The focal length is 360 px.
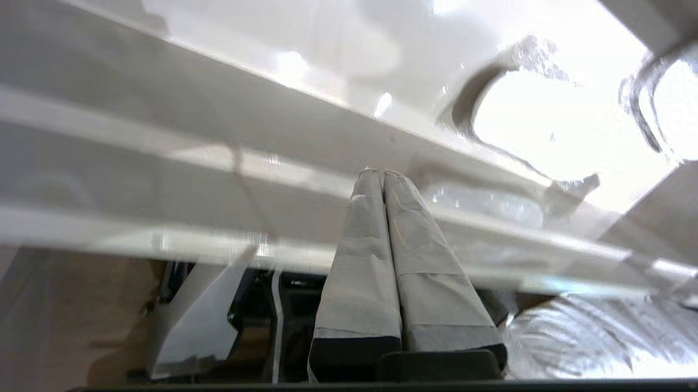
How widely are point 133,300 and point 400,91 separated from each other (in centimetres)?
101.4

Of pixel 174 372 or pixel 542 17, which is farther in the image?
pixel 174 372

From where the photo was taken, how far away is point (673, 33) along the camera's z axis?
0.44 m

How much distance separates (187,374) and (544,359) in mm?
947

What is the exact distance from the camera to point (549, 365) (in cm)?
99.2

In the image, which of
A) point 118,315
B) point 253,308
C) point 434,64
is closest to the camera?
point 434,64

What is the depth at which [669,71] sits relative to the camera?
46.4cm

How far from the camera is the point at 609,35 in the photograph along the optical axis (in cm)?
43.3

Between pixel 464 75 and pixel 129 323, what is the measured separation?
114.9cm

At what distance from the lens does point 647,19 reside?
428 millimetres

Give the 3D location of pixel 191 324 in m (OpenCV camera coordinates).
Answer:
(-0.319, 0.251, 0.716)

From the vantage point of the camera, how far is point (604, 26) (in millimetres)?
424

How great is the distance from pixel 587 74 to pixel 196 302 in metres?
0.74

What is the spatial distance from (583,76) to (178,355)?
2.937ft

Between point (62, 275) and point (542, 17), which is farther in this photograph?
point (62, 275)

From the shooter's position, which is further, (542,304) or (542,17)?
(542,304)

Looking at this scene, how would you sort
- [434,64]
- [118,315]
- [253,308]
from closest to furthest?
[434,64] → [253,308] → [118,315]

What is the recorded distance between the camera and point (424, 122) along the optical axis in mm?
401

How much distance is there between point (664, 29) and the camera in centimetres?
43.6

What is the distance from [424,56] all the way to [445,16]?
0.143ft

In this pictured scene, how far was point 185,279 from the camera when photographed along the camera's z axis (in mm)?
674

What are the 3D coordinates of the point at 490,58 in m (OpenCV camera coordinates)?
(0.162, -0.164, 0.405)

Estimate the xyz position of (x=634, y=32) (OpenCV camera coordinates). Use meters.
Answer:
(0.354, -0.210, 0.436)
